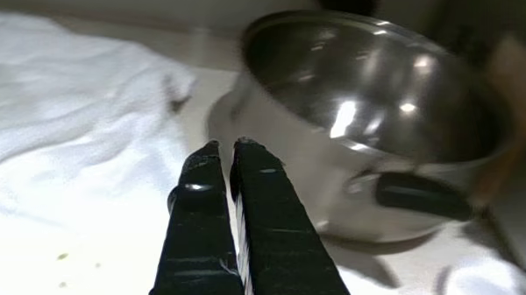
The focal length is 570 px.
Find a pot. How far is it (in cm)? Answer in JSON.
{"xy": [381, 121], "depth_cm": 59.0}
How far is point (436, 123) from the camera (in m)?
0.569
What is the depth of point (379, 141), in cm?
57.6
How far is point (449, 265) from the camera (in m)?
0.524
